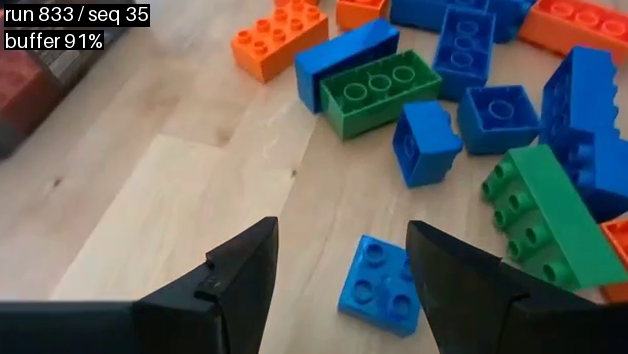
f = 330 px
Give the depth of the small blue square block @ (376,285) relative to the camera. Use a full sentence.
From the viewpoint of this photo, the small blue square block @ (376,285) is 14.5 cm away.
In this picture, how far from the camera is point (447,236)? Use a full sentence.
Point (447,236) has a depth from the camera of 9.1 cm.
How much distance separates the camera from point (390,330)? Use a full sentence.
The distance from the camera to point (390,330) is 14.3 cm.
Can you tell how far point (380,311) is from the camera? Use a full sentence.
The camera is separated from point (380,311) by 14.0 cm.
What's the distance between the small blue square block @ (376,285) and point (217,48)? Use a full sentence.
The actual distance between the small blue square block @ (376,285) and point (217,48) is close to 20.6 cm.
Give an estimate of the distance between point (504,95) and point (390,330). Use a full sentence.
Point (504,95) and point (390,330) sit about 14.2 cm from each other.
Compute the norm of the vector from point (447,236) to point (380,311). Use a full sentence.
The actual distance between point (447,236) and point (380,311) is close to 6.4 cm.
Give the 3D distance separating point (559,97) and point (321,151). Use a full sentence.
The estimated distance from point (321,151) to point (559,97) is 13.6 cm.
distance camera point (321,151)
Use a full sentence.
The z-distance from the camera to point (321,151) is 19.6 cm.
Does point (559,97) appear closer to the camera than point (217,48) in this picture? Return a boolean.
true
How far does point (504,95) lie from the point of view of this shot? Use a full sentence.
The estimated depth of point (504,95) from the camera is 18.6 cm.
